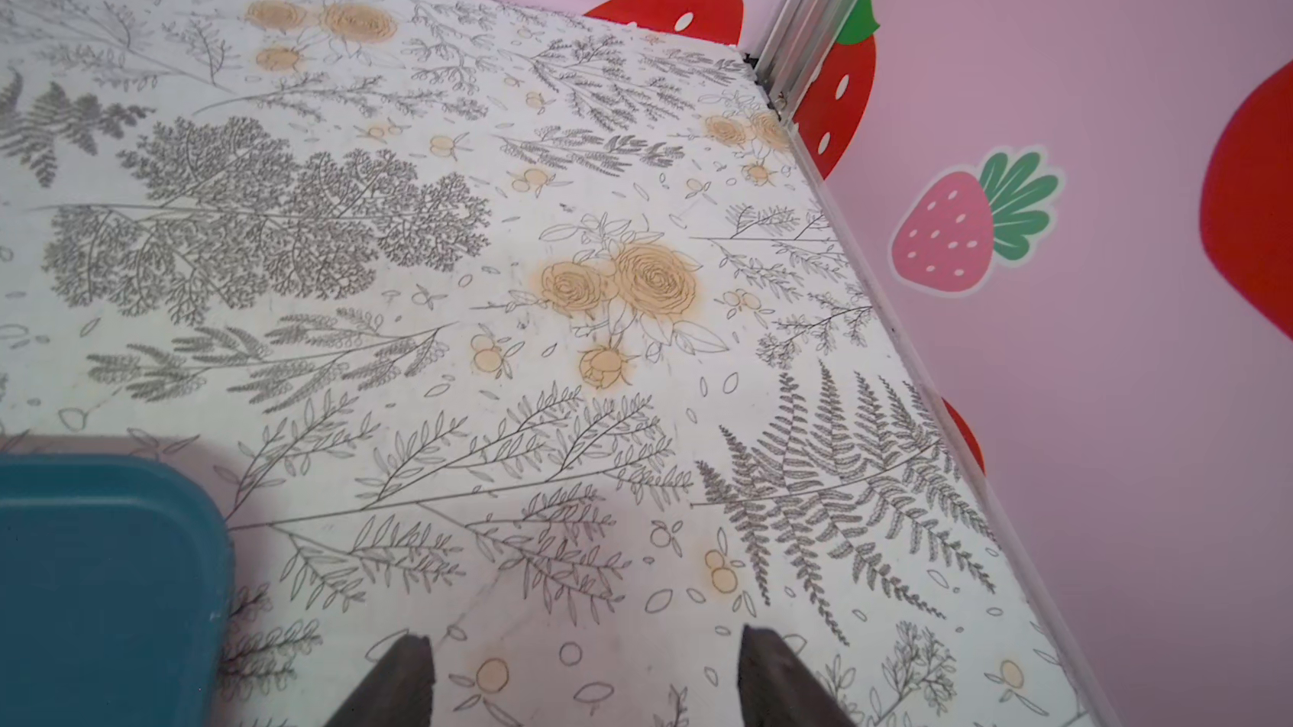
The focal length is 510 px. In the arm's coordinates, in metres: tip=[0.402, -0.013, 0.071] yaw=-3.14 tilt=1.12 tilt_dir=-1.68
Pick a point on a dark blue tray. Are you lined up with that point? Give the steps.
Dark blue tray: pixel (45, 572)
Spot straight below the gripper: (537, 706)
Offset right in the image: about -0.126 m
Offset up in the image: about 0.022 m
Image right, in the arm's axes = (cos(yaw), sin(yaw)) = (cos(-3.14), sin(-3.14)) = (-1.000, -0.002)
Image up, in the arm's axes = (-sin(yaw), cos(yaw)) = (0.002, -1.000)
Move = offset right * image right + offset up * image up = -0.126 * (-1.000, -0.002) + 0.022 * (0.002, -1.000) = (0.126, -0.022) m
Target = tip + move = (0.402, -0.013) + (0.126, -0.022) = (0.528, -0.035) m
Distance to move = sqrt(0.126^2 + (-0.022)^2) = 0.128 m
Lined up (within 0.02 m)? 0.128 >= 0.02, so no
